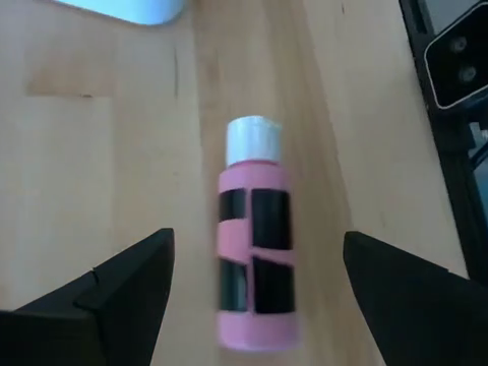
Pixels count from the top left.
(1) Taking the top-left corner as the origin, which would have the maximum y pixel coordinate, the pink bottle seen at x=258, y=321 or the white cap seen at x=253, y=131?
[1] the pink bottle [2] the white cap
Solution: [1]
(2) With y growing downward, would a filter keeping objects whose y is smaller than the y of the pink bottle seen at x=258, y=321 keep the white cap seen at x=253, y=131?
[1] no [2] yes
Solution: [2]
